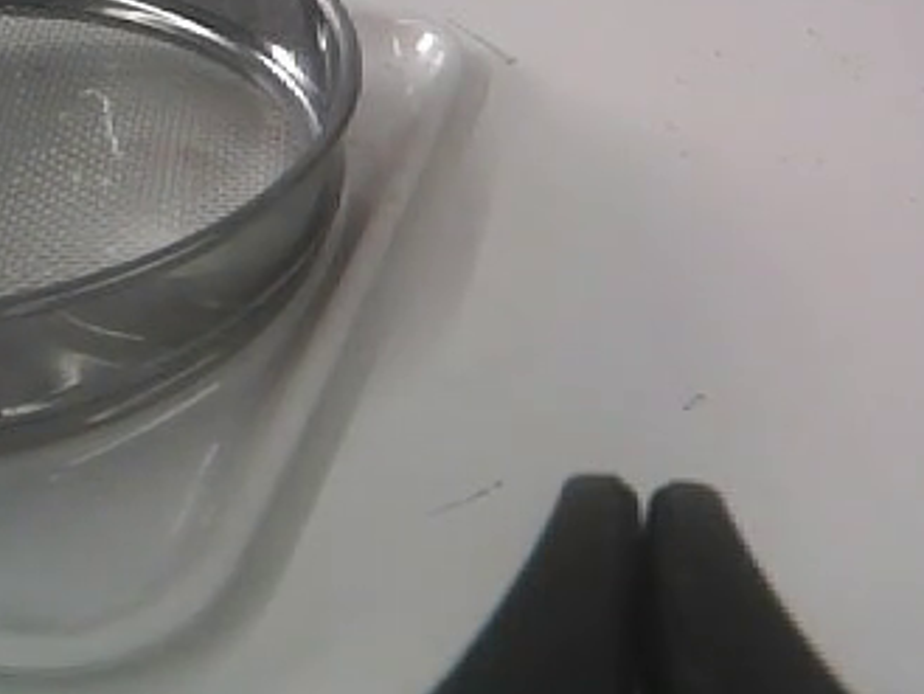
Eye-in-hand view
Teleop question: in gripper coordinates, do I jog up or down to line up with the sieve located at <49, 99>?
Down
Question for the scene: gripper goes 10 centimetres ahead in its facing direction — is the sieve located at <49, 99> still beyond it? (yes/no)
Yes
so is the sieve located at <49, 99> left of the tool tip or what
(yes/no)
Yes
